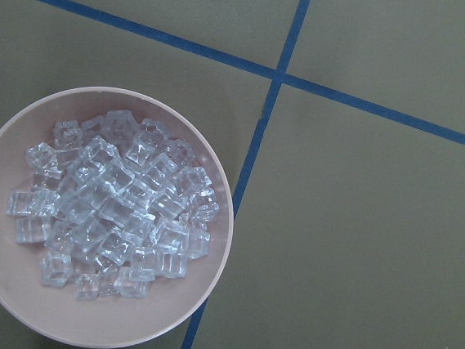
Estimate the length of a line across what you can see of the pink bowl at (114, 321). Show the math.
Actual size: about 20.3 cm
Opposite edges: (41, 333), (157, 102)
Size in pixels = sqrt((157 - 41)^2 + (333 - 102)^2) = 258 px
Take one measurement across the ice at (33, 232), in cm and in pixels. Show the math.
Actual size: about 2.3 cm
Opposite edges: (33, 217), (33, 242)
Size in pixels = 242 - 217 = 25 px
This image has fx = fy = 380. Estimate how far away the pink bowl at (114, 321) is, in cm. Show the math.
Depth = focal length * actual size / size in pixels = 380 * 20.3 / 258 = 29.9 cm
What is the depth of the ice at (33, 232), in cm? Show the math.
Depth = focal length * actual size / size in pixels = 380 * 2.3 / 25 = 35.0 cm
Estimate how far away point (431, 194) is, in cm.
38.8
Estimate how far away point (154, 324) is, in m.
0.309
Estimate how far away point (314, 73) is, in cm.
37.7
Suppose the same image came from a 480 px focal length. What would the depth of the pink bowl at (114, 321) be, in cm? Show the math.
Depth = focal length * actual size / size in pixels = 480 * 20.3 / 258 = 37.8 cm
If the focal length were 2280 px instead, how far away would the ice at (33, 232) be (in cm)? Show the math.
Depth = focal length * actual size / size in pixels = 2280 * 2.3 / 25 = 209.8 cm
